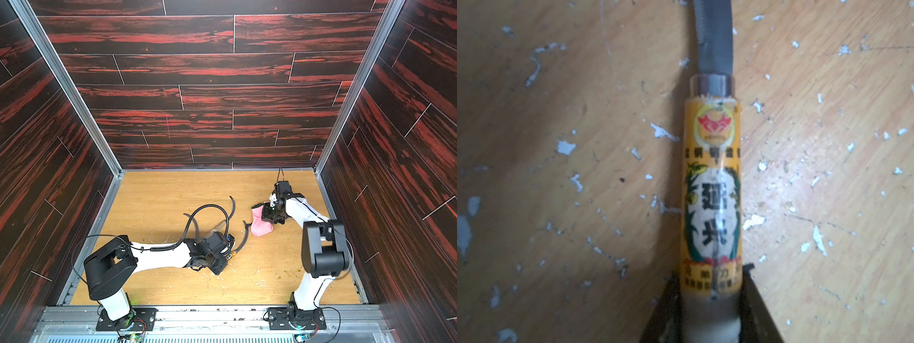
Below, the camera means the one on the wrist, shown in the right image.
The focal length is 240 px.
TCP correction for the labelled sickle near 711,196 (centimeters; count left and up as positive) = -0.2, 4.0
